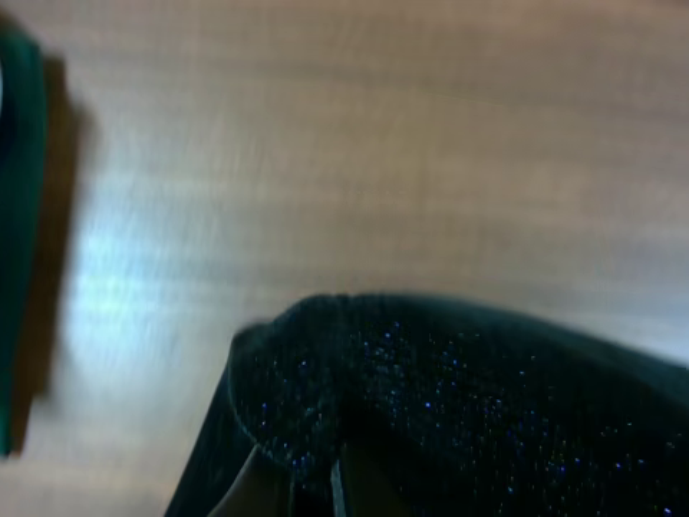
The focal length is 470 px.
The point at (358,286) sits 29.7 cm from the camera.
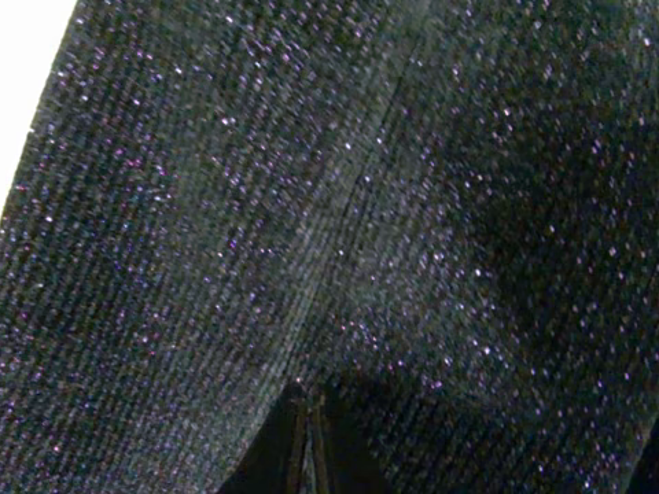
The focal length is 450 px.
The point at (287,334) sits 10.1 cm from the camera.
